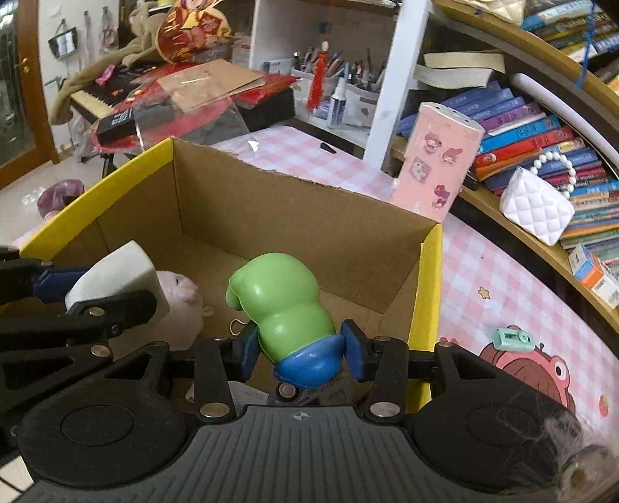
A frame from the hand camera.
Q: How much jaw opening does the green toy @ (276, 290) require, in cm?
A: About 3.7 centimetres.
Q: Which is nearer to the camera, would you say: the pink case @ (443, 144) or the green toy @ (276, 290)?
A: The green toy.
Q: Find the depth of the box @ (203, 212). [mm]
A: About 264 millimetres.
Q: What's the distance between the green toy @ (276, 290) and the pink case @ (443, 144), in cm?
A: About 27.3 centimetres.
